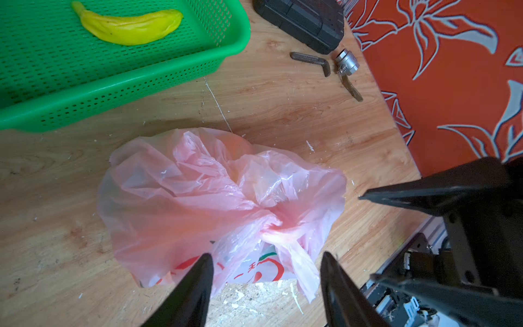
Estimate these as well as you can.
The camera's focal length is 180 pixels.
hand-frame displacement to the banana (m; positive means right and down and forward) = (-0.21, -0.12, 0.28)
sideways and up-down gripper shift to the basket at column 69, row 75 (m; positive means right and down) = (-0.28, -0.07)
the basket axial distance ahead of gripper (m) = 0.22
